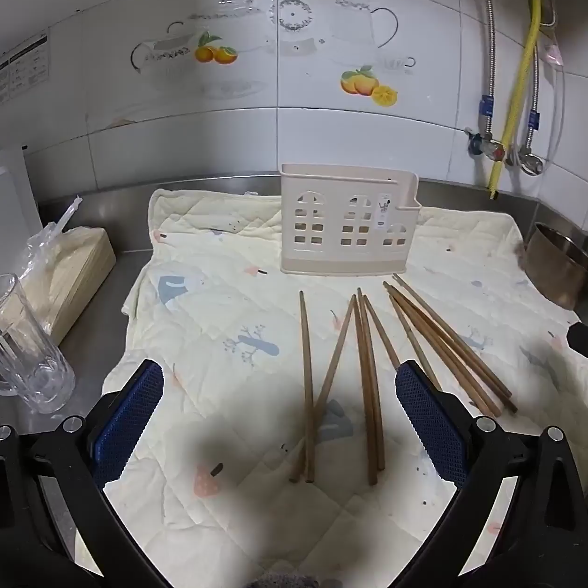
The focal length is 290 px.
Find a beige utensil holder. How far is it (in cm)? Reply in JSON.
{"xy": [345, 220], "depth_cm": 35.9}
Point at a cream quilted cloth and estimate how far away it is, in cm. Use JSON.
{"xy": [230, 307], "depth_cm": 34.9}
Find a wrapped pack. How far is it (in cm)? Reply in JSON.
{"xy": [78, 269], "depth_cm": 34.4}
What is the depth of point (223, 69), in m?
0.348
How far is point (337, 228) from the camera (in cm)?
36.7
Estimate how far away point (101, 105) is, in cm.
34.9
